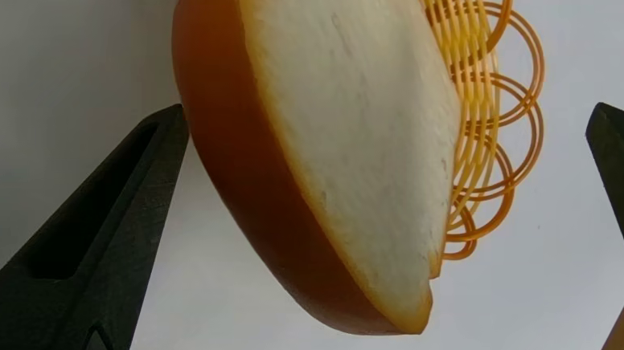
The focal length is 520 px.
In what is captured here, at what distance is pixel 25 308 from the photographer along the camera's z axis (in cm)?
7.1

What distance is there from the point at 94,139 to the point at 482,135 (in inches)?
5.93

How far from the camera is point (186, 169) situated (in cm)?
18.2

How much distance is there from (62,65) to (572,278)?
13.57 inches

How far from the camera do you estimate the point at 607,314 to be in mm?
402

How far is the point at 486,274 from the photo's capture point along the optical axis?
0.974ft

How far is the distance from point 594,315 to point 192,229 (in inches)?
13.26

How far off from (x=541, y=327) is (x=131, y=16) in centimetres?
31.1

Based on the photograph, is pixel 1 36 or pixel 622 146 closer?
pixel 622 146

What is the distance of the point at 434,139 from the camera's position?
16.8 centimetres

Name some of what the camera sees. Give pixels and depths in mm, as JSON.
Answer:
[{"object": "toast", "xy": [344, 115], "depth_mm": 110}]

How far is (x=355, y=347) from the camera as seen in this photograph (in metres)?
0.240

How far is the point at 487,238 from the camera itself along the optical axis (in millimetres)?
293

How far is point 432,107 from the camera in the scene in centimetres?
17.4

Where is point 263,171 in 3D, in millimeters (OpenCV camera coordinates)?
(-8, -1, 90)

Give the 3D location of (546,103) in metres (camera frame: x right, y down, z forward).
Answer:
(0.147, -0.045, 0.317)

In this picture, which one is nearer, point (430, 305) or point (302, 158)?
point (302, 158)

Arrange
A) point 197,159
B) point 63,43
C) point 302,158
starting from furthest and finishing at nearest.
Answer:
point 197,159 → point 63,43 → point 302,158
